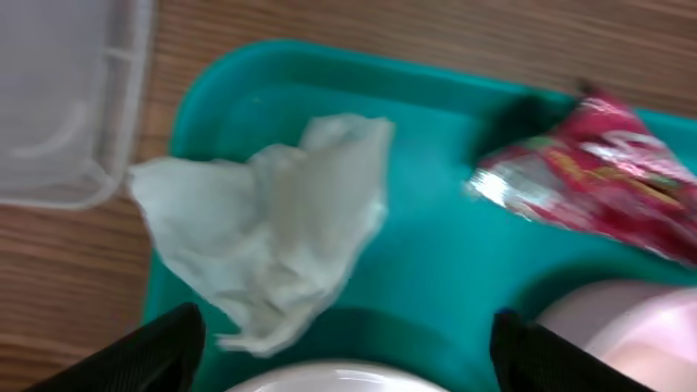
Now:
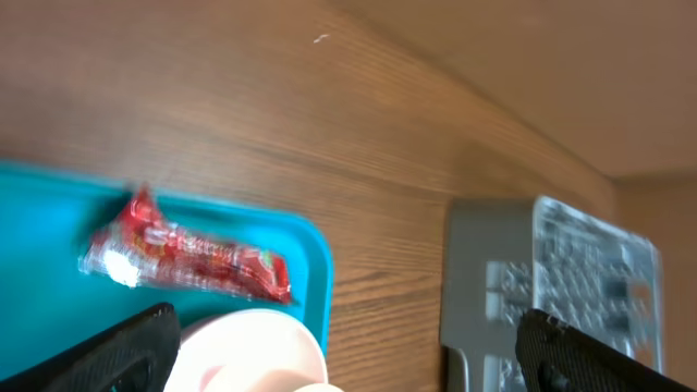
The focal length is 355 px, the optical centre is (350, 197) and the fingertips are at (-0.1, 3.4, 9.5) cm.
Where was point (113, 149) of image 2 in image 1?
[485, 47]
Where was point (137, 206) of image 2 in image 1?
[599, 109]
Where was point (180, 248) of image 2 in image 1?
[623, 179]
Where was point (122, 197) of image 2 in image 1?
[524, 105]
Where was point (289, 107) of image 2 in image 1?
out of view
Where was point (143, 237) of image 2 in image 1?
[573, 160]
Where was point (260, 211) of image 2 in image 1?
out of view
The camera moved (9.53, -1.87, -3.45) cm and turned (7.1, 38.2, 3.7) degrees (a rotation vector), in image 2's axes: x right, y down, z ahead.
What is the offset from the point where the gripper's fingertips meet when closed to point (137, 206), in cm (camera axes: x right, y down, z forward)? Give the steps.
In image 1: (599, 109)
Lens distortion: small
Corrected for the turn = (599, 109) rotated by (-7.1, -38.2, -3.7) degrees = (325, 161)
Shift in x = 325 - 137 = 188 px
Pixels from centre = 325 - 350 = -25 px
Depth = (focal length · move right - pixels from centre · move ahead) / shift = (355 · 9.53 - (-25) · (-3.45)) / 188 = (3383.15 - 86.25) / 188 = 3296.9 / 188 = 17.5 cm
Right of the camera = (x - centre x) · depth / focal length = (137 - 350) · 17.5 / 355 = -10.5 cm
Down from the camera = (y - centre y) · depth / focal length = (206 - 197) · 17.5 / 355 = 0.4 cm
From the fingertips = (right, down, depth) - fingertips = (-10.5, 0.4, 17.5) - (-0.1, 3.4, 9.5) = (-10.4, -3.0, 8.0) cm
Would closing now pinch that exact spot? no
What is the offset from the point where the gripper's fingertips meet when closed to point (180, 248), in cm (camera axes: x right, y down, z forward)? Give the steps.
In image 1: (623, 179)
Lens distortion: small
Corrected for the turn = (623, 179) rotated by (-7.1, -38.2, -3.7) degrees = (346, 217)
Shift in x = 346 - 180 = 166 px
Pixels from centre = 346 - 350 = -4 px
Depth = (focal length · move right - pixels from centre · move ahead) / shift = (355 · 9.53 - (-4) · (-3.45)) / 166 = (3383.15 - 13.8) / 166 = 3369.35 / 166 = 20.3 cm
Right of the camera = (x - centre x) · depth / focal length = (180 - 350) · 20.3 / 355 = -9.7 cm
Down from the camera = (y - centre y) · depth / focal length = (248 - 197) · 20.3 / 355 = 2.9 cm
From the fingertips = (right, down, depth) - fingertips = (-9.7, 2.9, 20.3) - (-0.1, 3.4, 9.5) = (-9.6, -0.5, 10.8) cm
Would closing now pinch that exact spot? no
